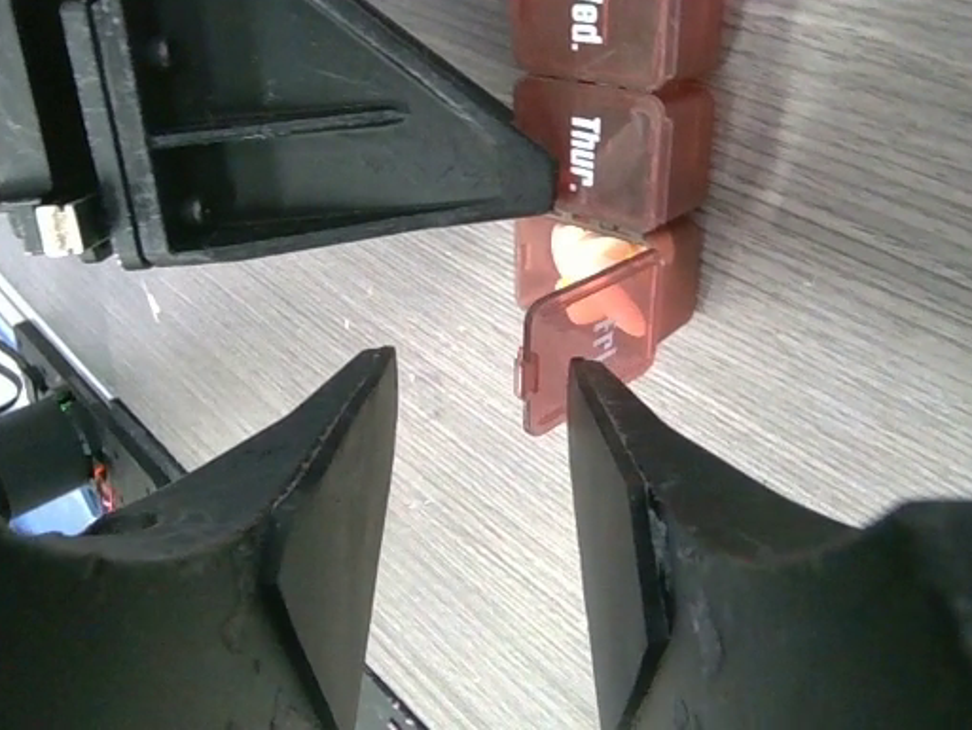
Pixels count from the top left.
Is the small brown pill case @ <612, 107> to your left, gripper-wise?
Nope
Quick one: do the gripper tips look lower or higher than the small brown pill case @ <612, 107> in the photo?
Lower
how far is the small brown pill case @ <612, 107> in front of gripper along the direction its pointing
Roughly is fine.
Roughly 4 cm
